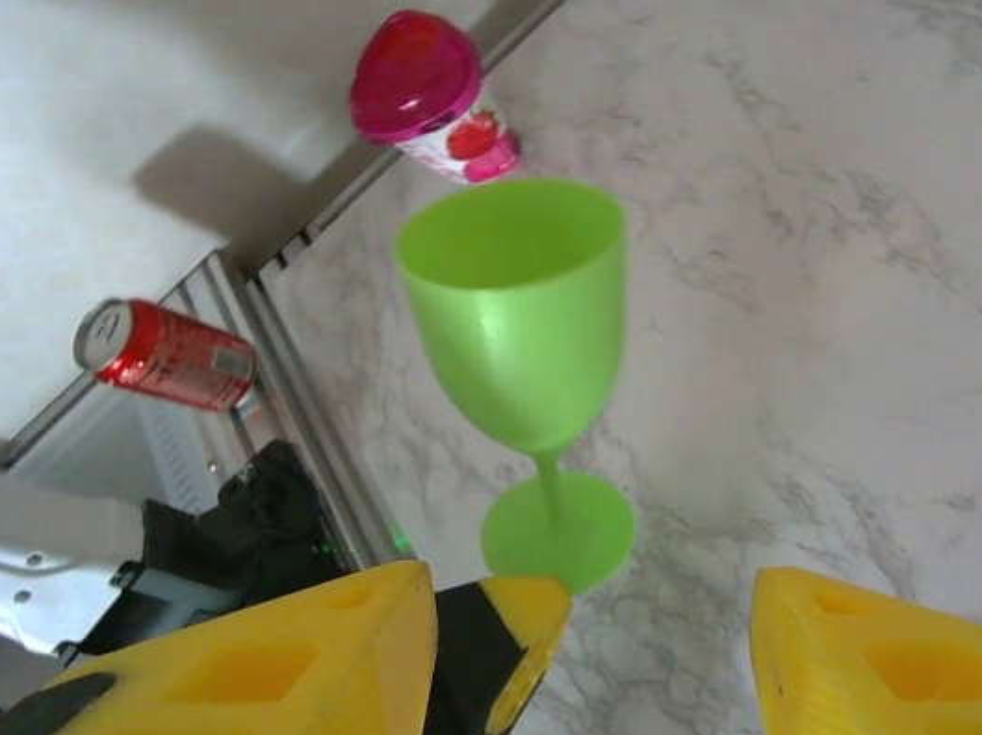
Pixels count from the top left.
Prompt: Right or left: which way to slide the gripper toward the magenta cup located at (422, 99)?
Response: Left.

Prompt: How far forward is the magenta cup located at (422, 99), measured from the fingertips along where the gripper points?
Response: 412 millimeters.

